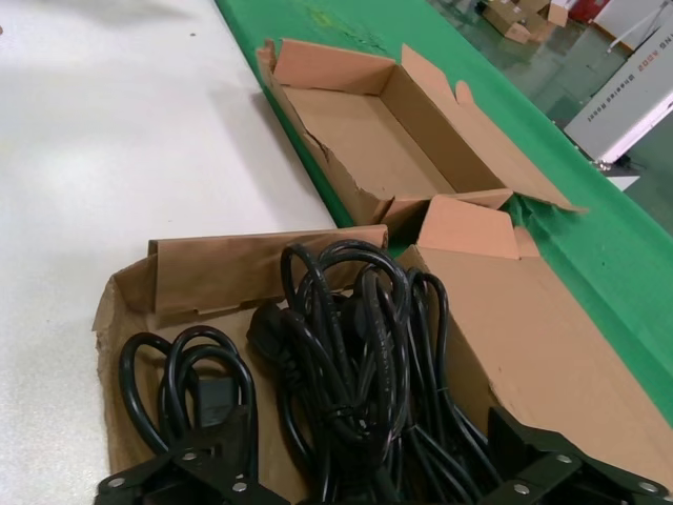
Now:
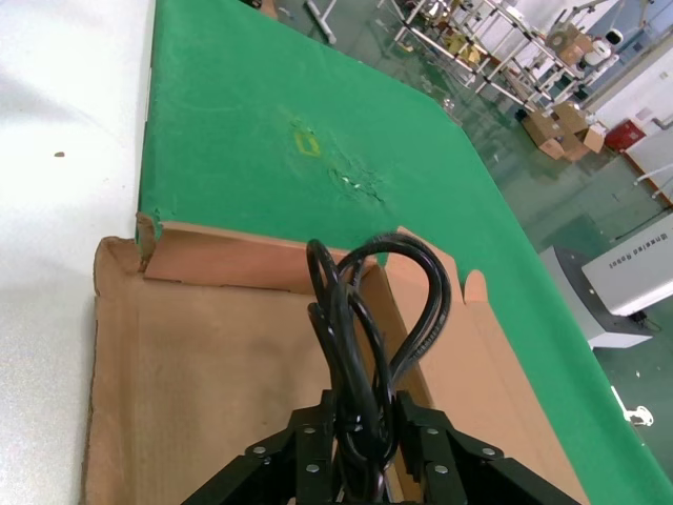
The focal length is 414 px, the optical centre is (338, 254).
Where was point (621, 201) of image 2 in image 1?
[597, 70]
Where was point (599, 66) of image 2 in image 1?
out of view
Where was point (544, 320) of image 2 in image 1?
[518, 114]
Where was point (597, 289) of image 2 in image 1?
[581, 144]
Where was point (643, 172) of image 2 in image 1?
[614, 37]
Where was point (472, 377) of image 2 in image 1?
[472, 132]
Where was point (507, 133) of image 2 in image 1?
[471, 29]
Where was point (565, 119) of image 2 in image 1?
[525, 1]
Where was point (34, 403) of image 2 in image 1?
[250, 132]
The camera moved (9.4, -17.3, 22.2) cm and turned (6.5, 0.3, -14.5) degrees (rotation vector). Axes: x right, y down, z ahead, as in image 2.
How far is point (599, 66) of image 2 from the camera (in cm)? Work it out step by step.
Match in image 1: out of view, so can't triangulate
Depth ≈ 448.5 cm
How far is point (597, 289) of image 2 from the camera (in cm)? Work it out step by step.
Match in image 1: (581, 144)
Lens distortion: small
With the camera's turn undone = (581, 144) rotated by (-6.5, -0.3, 14.5) degrees = (588, 255)
Shift in y = 255 − 289 = -34 px
Pixels from centre = 255 − 254 = 1 px
Depth = (focal length × move down − pixels from centre × move ahead) ÷ shift = (414 × (-17.3) − 1 × 22.2) ÷ (-34) = (-7162.2 − 22.2) ÷ (-34) = -7184.4 ÷ (-34) = 211.3 cm
